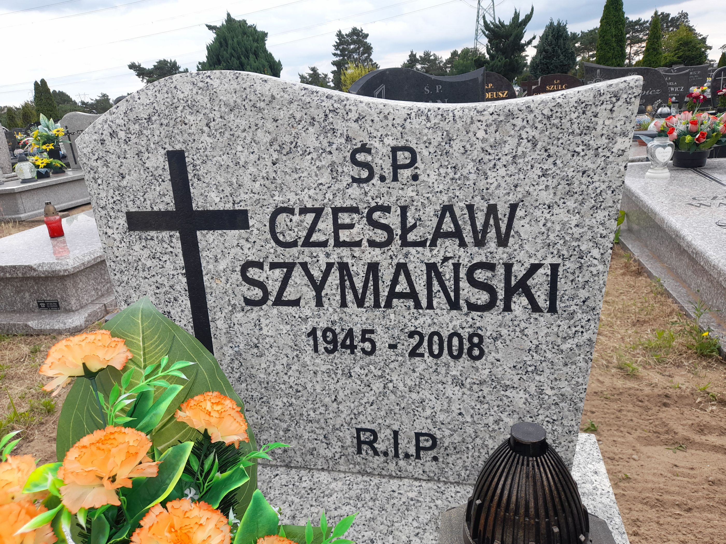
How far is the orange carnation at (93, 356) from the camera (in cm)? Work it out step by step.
Edge pixels: (39, 373), (124, 340)
Actual size: about 8.7 cm
Size in pixels = sqrt((124 - 39)^2 + (373 - 340)^2) = 91 px
Focal length: about 520 px
Distance = focal length * actual size / size in pixels = 520 * 8.7 / 91 = 49.7 cm
